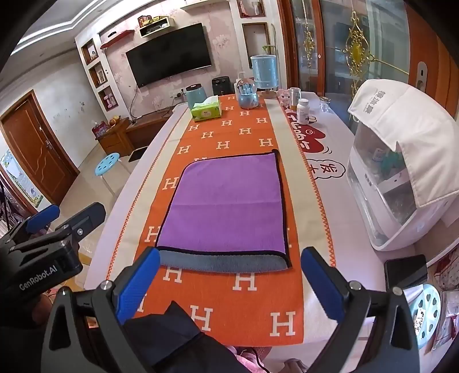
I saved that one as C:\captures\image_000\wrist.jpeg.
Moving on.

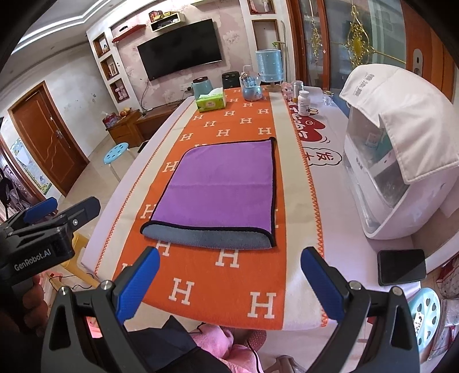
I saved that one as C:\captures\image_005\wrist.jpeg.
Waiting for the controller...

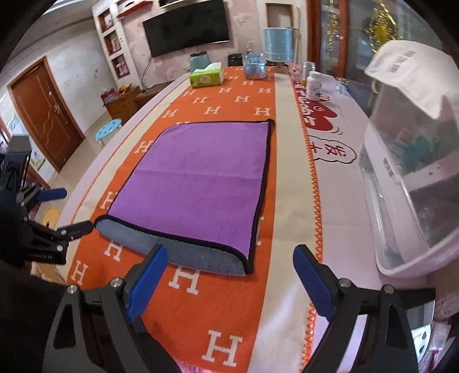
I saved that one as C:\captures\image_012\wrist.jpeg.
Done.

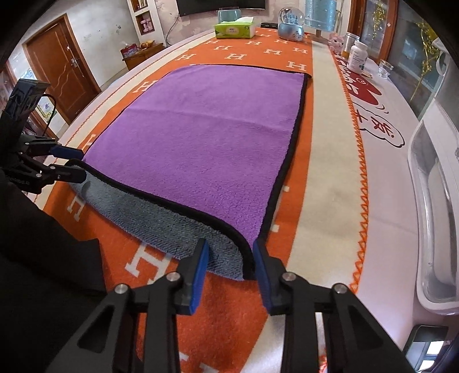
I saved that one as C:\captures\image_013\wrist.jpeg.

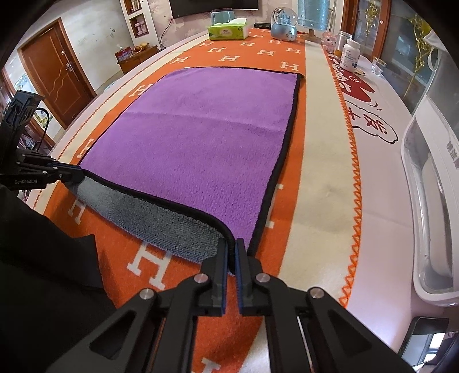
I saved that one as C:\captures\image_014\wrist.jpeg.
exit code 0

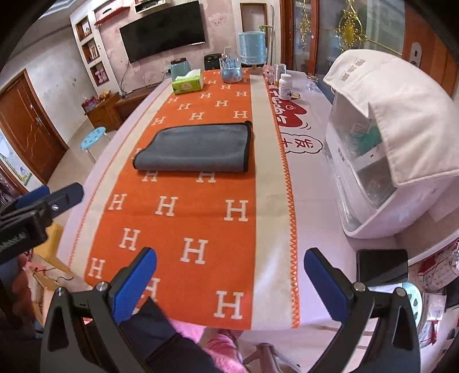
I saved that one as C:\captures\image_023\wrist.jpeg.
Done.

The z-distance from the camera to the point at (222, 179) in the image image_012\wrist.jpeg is 0.3 m.
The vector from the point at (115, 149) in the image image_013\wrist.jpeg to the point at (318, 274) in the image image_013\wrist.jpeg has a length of 0.3 m.
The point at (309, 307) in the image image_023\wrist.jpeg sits 0.2 m from the camera.
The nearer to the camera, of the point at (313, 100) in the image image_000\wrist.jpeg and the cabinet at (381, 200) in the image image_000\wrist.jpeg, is the cabinet at (381, 200) in the image image_000\wrist.jpeg.
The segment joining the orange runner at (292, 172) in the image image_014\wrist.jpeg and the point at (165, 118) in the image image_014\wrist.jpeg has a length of 0.2 m.
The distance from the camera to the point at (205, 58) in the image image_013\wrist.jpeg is 0.3 m.
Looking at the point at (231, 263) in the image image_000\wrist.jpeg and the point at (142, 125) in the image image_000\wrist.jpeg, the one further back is the point at (142, 125) in the image image_000\wrist.jpeg.
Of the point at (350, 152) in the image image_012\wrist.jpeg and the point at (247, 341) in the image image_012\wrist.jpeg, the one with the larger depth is the point at (350, 152) in the image image_012\wrist.jpeg.
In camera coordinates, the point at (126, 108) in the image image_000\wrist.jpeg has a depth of 2.1 m.
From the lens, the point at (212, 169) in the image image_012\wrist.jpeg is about 0.3 m away.
